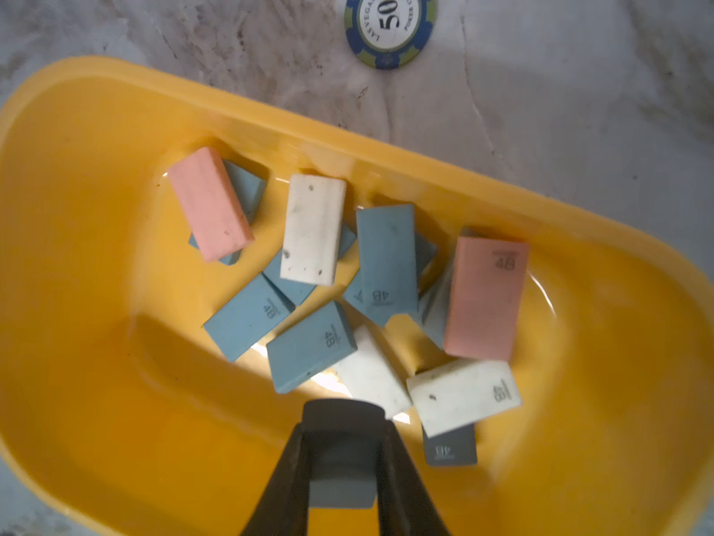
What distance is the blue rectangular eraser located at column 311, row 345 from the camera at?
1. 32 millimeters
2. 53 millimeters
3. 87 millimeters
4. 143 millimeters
4
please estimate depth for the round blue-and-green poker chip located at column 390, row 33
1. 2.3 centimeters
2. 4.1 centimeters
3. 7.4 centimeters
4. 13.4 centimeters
4
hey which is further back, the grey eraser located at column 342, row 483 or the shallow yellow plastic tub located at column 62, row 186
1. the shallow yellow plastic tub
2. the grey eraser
1
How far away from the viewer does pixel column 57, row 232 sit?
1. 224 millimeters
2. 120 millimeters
2
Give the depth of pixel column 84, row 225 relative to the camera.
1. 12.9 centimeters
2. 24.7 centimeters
1
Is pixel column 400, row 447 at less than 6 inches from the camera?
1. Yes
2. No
1
